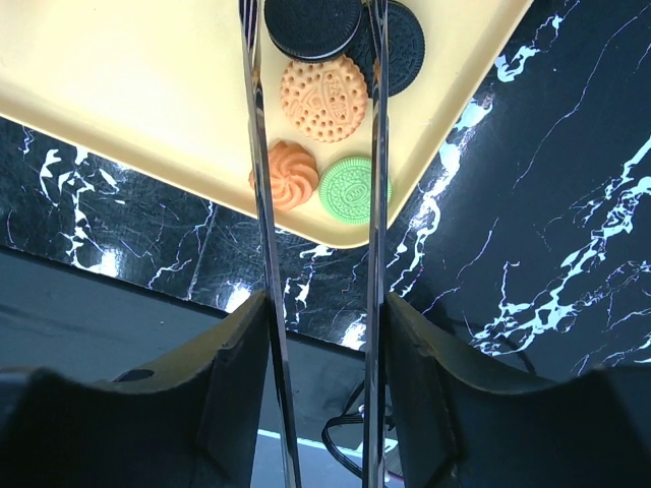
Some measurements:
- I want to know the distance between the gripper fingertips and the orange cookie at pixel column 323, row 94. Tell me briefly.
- Close to 4.5 inches.
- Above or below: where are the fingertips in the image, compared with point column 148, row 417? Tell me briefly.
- The fingertips appear above point column 148, row 417 in the image.
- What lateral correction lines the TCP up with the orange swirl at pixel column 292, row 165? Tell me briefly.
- 0.8 inches to the left, more or less.
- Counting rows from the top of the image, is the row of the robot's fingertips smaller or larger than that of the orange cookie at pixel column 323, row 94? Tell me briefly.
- The row number is larger for the robot's fingertips.
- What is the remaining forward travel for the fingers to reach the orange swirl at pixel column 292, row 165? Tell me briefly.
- Still 4.1 inches.
